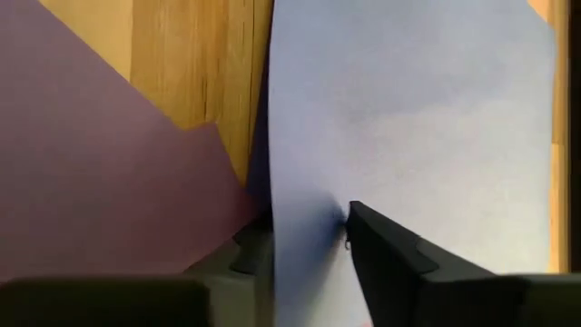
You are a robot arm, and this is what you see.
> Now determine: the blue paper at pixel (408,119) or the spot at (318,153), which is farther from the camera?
the blue paper at pixel (408,119)
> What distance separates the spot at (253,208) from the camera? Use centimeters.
10.5 centimeters
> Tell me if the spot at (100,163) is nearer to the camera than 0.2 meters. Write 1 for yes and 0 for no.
1
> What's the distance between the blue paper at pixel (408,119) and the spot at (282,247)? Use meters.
0.098 meters
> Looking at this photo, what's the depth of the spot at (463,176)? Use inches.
7.3 inches
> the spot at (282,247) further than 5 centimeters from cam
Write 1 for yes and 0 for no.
1
